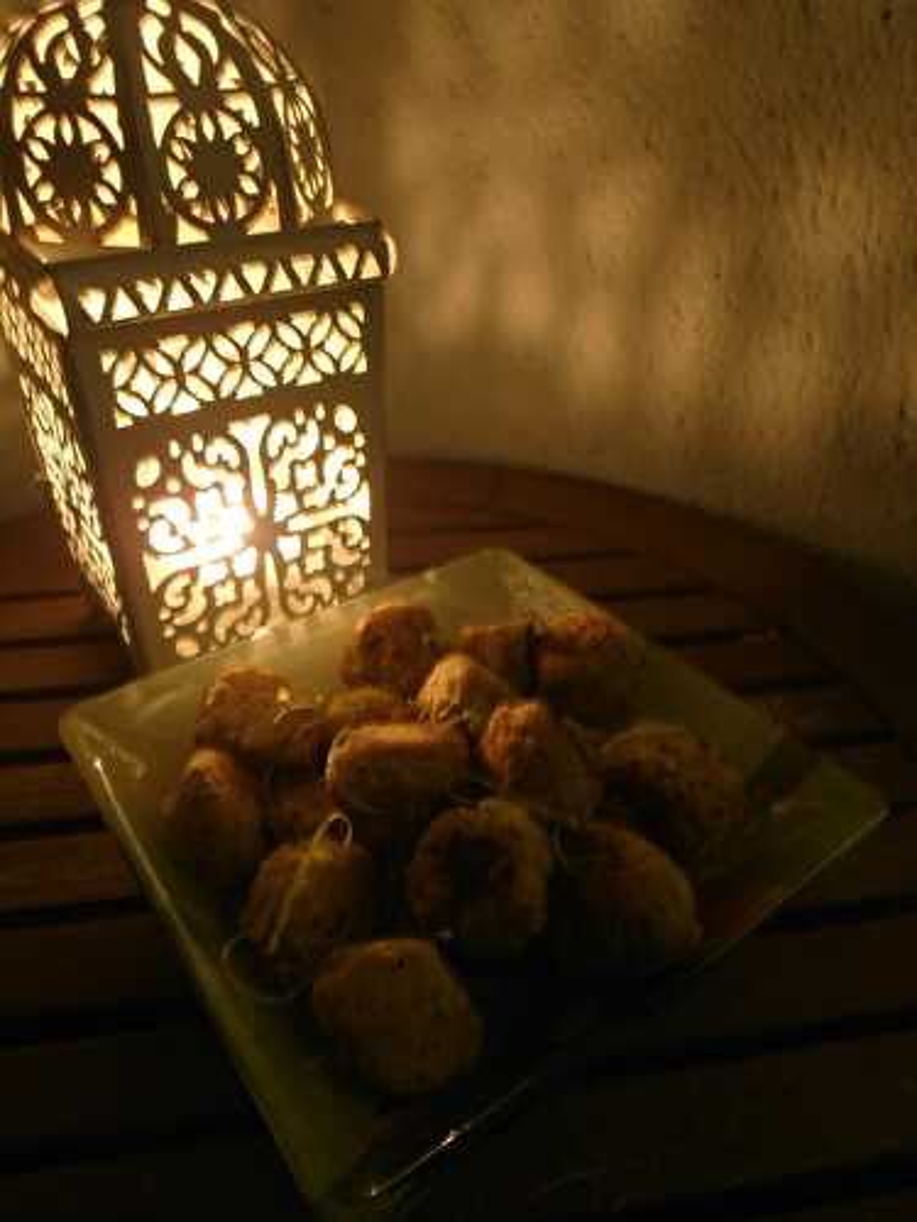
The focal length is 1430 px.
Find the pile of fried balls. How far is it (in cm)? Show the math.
Position in the image: (448, 827)
Endpoints: (184, 861), (737, 783)
Size in the image = √((737 − 184)² + (861 − 783)²) = 558 px
True size ≈ 16.0 cm
Distance from the camera = focal length × true size / size in the image = 1430 × 16.0 / 558 = 41.0 cm
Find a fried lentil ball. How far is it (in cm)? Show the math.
Position in the image: (397, 1015)
Endpoints: (328, 961), (468, 1069)
Size in the image = √((468 − 328)² + (1069 − 961)²) = 177 px
True size ≈ 4.4 cm
Distance from the camera = focal length × true size / size in the image = 1430 × 4.4 / 177 = 35.5 cm
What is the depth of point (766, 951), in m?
0.433
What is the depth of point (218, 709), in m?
0.440
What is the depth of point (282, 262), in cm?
45.8
